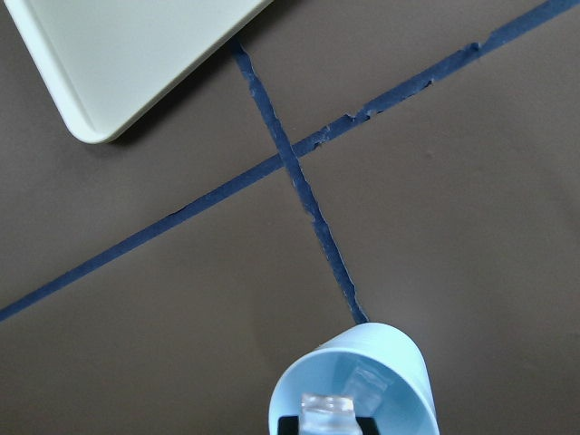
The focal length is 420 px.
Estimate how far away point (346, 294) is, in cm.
26.9
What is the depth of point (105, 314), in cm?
34.1
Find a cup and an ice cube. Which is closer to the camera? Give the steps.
Cup: pixel (399, 362), depth ≈ 18.7 cm
Ice cube: pixel (326, 408), depth ≈ 14.5 cm
Compare the depths: 14.5 < 18.7
Answer: ice cube
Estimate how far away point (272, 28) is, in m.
0.282
